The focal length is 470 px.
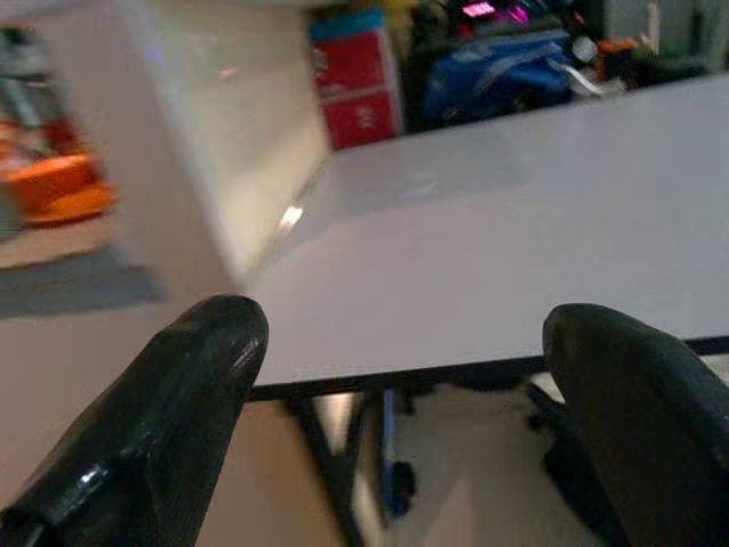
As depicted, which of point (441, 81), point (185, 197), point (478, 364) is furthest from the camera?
point (441, 81)

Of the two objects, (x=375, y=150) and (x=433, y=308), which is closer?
(x=433, y=308)

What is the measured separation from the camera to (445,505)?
943mm

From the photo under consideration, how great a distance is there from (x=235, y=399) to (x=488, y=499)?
3.202 feet

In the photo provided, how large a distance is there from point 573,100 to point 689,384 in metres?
1.007

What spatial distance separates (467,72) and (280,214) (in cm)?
57.7

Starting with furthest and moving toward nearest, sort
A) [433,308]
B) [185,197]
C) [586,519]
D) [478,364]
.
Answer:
1. [586,519]
2. [185,197]
3. [433,308]
4. [478,364]

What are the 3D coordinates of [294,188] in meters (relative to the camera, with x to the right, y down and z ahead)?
(-0.113, -0.132, 0.708)

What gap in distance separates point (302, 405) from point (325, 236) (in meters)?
0.204

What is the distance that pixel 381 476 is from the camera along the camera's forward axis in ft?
2.835

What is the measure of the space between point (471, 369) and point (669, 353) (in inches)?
9.00

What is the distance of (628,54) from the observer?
3.047 ft

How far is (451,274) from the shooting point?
395mm

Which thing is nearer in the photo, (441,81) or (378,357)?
(378,357)

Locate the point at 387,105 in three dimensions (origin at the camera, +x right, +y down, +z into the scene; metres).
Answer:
(0.038, -0.346, 0.948)

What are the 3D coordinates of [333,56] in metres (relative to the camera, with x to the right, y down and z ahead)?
(-0.071, -0.431, 0.914)

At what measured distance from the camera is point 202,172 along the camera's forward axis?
0.431m

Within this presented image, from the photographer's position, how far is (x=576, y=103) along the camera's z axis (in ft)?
3.039

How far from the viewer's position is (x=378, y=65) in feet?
2.997

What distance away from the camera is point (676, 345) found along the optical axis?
72 mm

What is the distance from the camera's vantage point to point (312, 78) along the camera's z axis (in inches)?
36.40

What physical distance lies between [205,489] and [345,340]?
0.270 m

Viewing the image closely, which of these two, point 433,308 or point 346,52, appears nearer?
point 433,308
